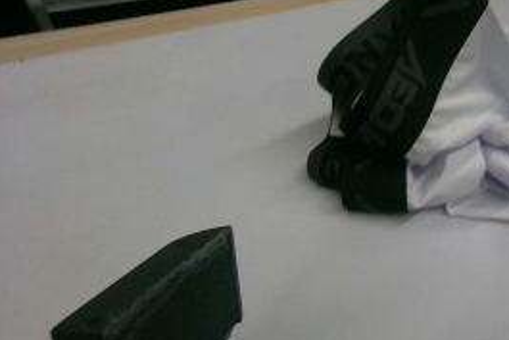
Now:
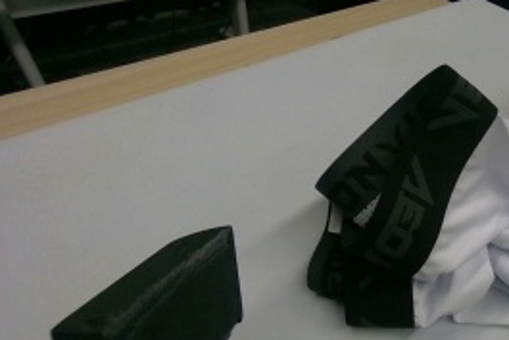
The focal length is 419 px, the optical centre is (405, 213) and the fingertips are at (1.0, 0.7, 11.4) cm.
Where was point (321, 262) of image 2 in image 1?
[321, 152]
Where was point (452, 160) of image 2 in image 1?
[446, 44]
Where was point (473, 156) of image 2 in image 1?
[466, 44]
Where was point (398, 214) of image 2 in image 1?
[392, 88]
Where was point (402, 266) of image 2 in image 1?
[395, 141]
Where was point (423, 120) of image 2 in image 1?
[418, 8]
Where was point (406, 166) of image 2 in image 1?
[401, 47]
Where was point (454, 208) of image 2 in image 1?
[446, 95]
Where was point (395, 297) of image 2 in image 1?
[389, 179]
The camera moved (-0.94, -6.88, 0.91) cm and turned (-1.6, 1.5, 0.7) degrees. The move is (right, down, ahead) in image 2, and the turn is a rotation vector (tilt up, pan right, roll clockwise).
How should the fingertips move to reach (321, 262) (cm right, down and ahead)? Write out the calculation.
Match in image 1: (321, 152)
Lens distortion: small
Corrected for the turn = (321, 152) rotated by (1.6, -1.5, -0.7) degrees = (308, 141)
Parallax in y = 141 - 262 = -121 px
Pixels from centre = 141 - 213 = -72 px
Depth = (focal length * move down - pixels from centre * move ahead) / parallax = (419 * (-6.88) - (-72) * 0.91) / (-121) = (-2882.72 - (-65.52)) / (-121) = -2817.2 / (-121) = 23.3 cm
Right of the camera = (x - centre x) * depth / focal length = (321 - 405) * 23.3 / 419 = -4.7 cm
Down from the camera = (y - centre y) * depth / focal length = (262 - 213) * 23.3 / 419 = 2.7 cm
Offset = (right, down, depth) - fingertips = (-4.7, 2.7, 23.3) - (1.0, 0.7, 11.4) = (-5.7, 2.0, 11.9) cm
Between the fingers? no
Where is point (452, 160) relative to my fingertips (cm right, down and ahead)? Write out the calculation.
Match in image 1: (446, 44)
Lens distortion: small
Corrected for the turn = (446, 44) rotated by (1.6, -1.5, -0.7) degrees = (433, 30)
Parallax in y = 30 - 160 = -130 px
Pixels from centre = 30 - 213 = -183 px
Depth = (focal length * move down - pixels from centre * move ahead) / parallax = (419 * (-6.88) - (-183) * 0.91) / (-130) = (-2882.72 - (-166.53)) / (-130) = -2716.19 / (-130) = 20.9 cm
Right of the camera = (x - centre x) * depth / focal length = (452 - 405) * 20.9 / 419 = 2.3 cm
Down from the camera = (y - centre y) * depth / focal length = (160 - 213) * 20.9 / 419 = -2.6 cm
Offset = (right, down, depth) - fingertips = (2.3, -2.6, 20.9) - (1.0, 0.7, 11.4) = (1.3, -3.3, 9.5) cm
Between the fingers? no
